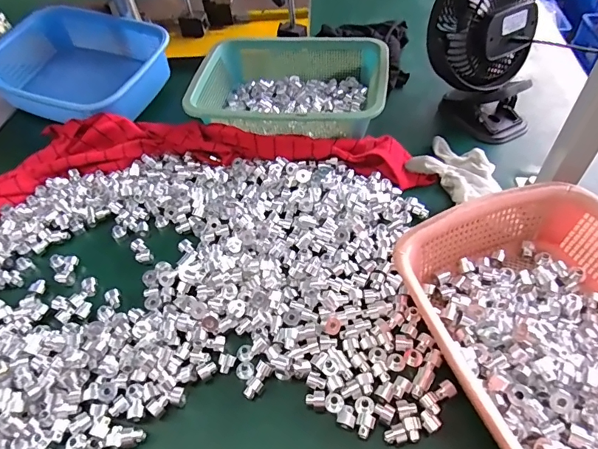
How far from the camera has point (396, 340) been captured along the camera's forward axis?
0.408 metres

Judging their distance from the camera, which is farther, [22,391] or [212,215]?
[212,215]

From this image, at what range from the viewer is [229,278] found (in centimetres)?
44.8

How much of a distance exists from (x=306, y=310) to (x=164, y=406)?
6.19 inches

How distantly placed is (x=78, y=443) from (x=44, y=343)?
10.4cm

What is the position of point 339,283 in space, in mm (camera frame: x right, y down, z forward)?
(43, 63, 452)

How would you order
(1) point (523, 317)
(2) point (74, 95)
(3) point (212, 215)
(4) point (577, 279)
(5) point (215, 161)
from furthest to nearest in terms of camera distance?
(2) point (74, 95) > (5) point (215, 161) > (3) point (212, 215) > (4) point (577, 279) > (1) point (523, 317)

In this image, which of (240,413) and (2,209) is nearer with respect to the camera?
(240,413)

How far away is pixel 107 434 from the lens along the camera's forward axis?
374mm

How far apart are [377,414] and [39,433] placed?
0.293 metres

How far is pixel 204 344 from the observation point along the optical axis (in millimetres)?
416

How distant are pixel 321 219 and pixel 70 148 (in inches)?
14.50

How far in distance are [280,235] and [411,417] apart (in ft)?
0.766

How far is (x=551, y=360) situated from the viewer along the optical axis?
34.7 cm

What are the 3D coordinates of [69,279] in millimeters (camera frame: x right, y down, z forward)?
(-260, 62, 485)

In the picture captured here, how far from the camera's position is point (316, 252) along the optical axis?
1.579 ft

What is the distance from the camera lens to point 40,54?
750 mm

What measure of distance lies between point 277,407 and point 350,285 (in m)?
0.139

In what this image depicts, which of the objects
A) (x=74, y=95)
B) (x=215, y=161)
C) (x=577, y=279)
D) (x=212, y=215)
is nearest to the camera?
(x=577, y=279)

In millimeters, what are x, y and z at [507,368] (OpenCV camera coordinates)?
(172, 118, 353)

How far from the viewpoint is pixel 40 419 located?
0.377 m

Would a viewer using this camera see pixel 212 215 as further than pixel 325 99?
No

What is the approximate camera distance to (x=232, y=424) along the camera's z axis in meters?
0.385
